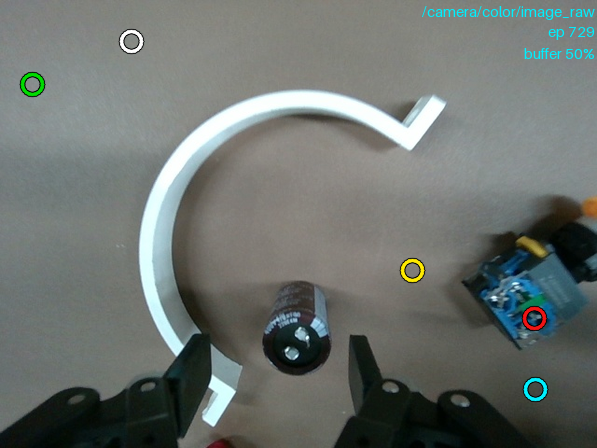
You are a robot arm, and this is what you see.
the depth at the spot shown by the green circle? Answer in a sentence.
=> From the viewpoint of this photo, the spot shown by the green circle is 18.8 cm away.
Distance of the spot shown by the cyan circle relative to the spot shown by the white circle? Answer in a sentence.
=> The spot shown by the white circle and the spot shown by the cyan circle sit about 29.2 cm from each other.
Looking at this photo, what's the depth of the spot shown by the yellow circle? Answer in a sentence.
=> The camera's distance to the spot shown by the yellow circle comes out to 19.8 cm.
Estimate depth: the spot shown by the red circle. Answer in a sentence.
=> Along the camera's viewing axis, the spot shown by the red circle is 17.1 cm out.
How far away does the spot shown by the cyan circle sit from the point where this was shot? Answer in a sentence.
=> The z-distance from the camera to the spot shown by the cyan circle is 20.7 cm.
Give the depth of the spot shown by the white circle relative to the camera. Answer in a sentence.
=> The distance from the camera to the spot shown by the white circle is 18.3 cm.
